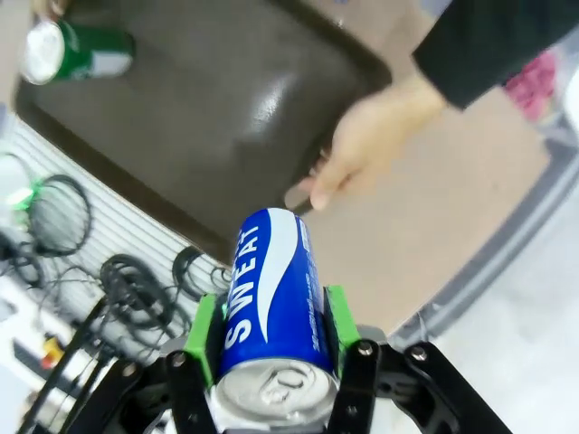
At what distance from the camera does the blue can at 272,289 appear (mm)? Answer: Estimated at 137 mm.
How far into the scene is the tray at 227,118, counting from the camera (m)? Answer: About 0.345 m from the camera.
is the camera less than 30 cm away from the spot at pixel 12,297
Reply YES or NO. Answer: NO
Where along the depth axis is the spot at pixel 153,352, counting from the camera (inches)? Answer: It's about 35.9 in away.
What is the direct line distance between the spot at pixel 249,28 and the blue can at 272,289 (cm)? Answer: My estimate is 28.7 cm.
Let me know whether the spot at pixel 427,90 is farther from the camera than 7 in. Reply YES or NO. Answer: YES
